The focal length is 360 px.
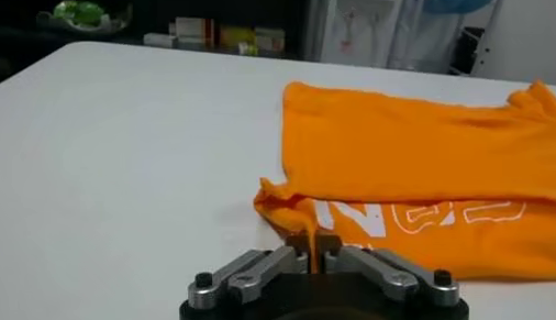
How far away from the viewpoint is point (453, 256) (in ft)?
0.80

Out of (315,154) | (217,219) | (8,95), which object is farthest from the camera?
(8,95)

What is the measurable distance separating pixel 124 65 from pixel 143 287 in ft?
1.22

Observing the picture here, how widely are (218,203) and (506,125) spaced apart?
0.37m

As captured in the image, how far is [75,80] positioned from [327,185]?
1.096 feet

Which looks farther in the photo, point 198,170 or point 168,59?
point 168,59

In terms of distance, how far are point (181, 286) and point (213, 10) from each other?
1.75m

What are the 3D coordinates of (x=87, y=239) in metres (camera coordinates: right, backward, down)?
(-0.122, -0.235, 0.050)

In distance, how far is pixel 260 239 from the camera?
24.7 cm

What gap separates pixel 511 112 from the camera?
1.517ft

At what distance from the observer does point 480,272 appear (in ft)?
0.77

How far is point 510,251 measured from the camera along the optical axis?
0.25m

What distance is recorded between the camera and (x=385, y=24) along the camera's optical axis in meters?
1.46

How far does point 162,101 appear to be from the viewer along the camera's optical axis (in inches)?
16.18

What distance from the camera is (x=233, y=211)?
26.8 centimetres

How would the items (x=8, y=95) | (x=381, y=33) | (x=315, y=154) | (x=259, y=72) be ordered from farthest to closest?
(x=381, y=33) → (x=259, y=72) → (x=8, y=95) → (x=315, y=154)

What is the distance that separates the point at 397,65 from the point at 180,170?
1780 millimetres

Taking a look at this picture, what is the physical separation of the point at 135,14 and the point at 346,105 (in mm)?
1650

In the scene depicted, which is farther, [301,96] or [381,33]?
[381,33]

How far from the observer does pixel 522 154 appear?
37.8 centimetres

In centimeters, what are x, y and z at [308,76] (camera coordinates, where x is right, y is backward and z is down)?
(4.4, -52.5, -12.1)

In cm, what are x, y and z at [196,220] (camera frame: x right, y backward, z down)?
(-5.7, -25.7, 4.2)

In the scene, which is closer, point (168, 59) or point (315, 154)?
point (315, 154)
